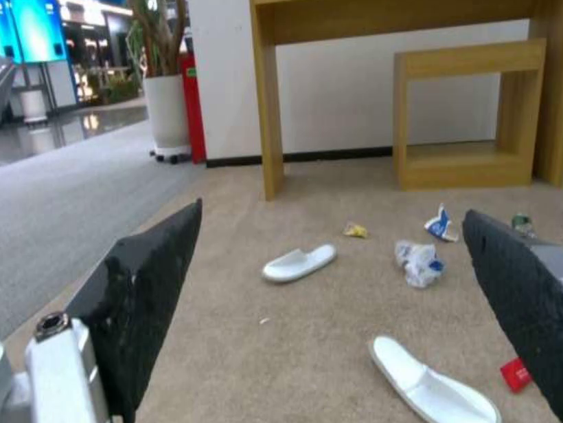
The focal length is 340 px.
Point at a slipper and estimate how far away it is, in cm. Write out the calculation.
Pixel: (457, 410)
Endpoints: (418, 413), (441, 375)
Apparent size = √((441 − 418)² + (413 − 375)²) = 44 px
True size ≈ 7.7 cm
Distance = focal length × true size ÷ apparent size = 340 × 7.7 ÷ 44 = 59.5 cm
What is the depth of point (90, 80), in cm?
630.2
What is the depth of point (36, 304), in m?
1.025
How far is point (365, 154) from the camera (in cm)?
207.5
